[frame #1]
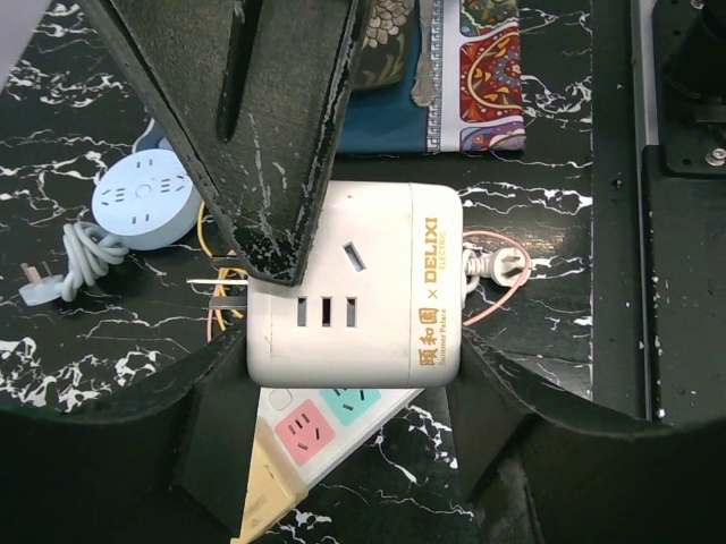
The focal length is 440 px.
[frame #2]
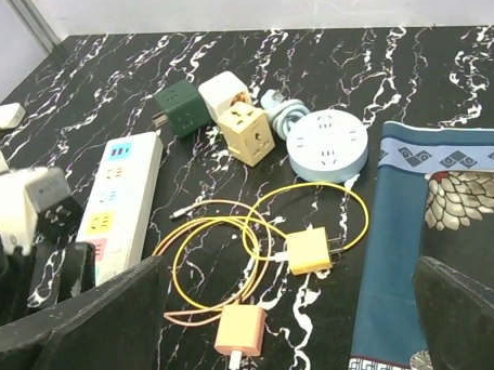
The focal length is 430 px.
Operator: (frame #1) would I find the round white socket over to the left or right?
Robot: left
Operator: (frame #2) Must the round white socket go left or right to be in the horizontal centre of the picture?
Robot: left
